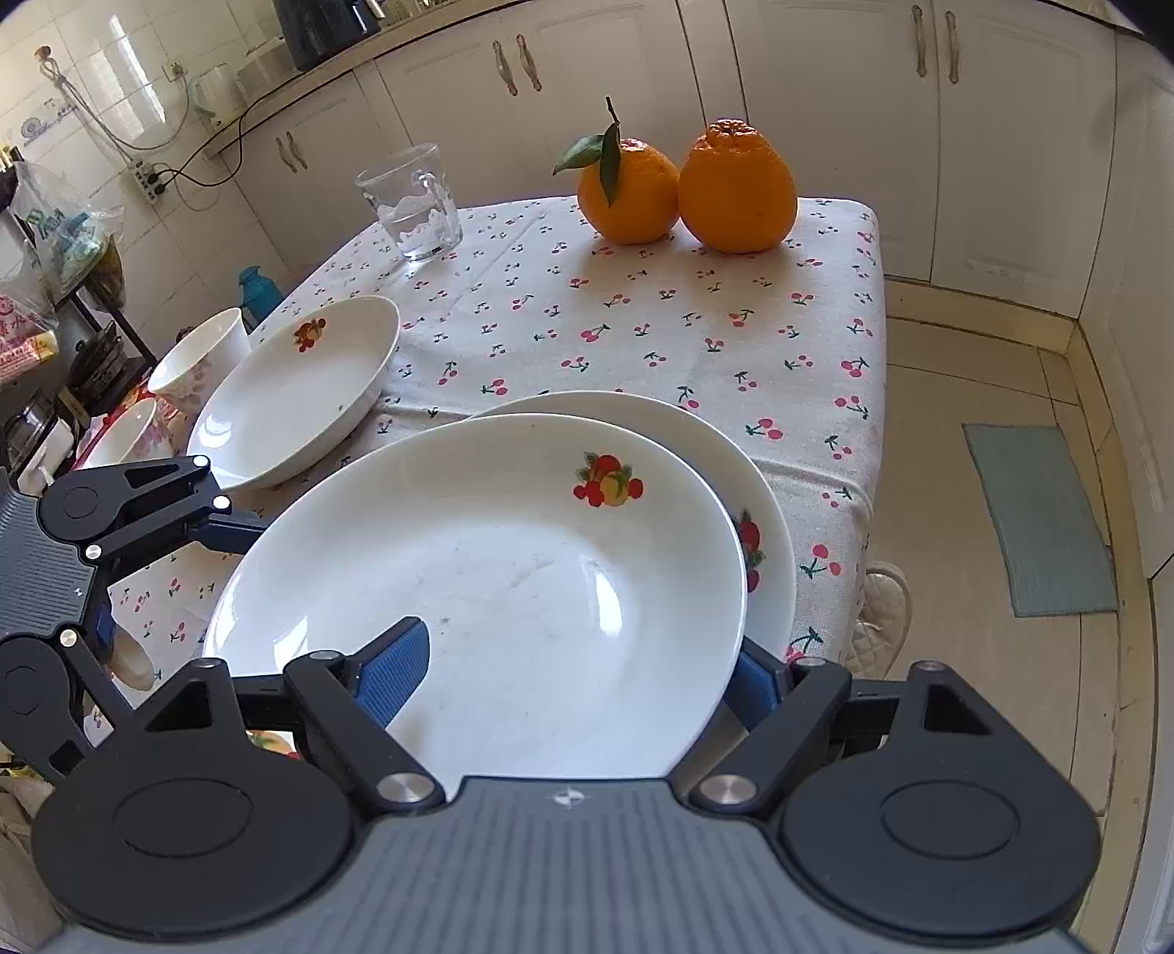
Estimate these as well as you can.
The fruit motif seen at x=609, y=481 width in millimeters? Format: JSON
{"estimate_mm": 20}

Is the large plate seen at x=585, y=617 or is the white bowl seen at x=312, y=382 the farther one from the camera? Format: JSON
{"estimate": "white bowl"}

